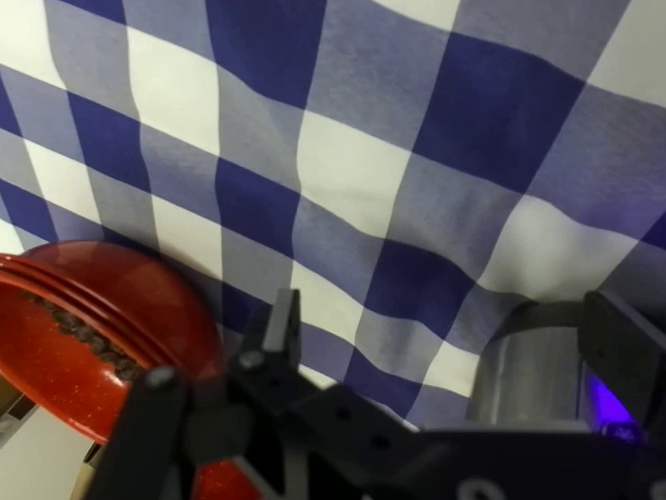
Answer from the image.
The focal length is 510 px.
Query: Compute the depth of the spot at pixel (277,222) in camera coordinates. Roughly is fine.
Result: About 24cm.
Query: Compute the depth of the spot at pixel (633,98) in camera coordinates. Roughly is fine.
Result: About 14cm.
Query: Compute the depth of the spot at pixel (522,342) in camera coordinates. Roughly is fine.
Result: About 18cm.
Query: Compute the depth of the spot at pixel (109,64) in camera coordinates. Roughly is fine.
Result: About 22cm.
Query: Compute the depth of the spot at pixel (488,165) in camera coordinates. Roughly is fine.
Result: About 17cm.
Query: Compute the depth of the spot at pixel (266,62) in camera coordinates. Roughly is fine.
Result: About 18cm.
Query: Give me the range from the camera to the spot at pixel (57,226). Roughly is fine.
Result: About 32cm.
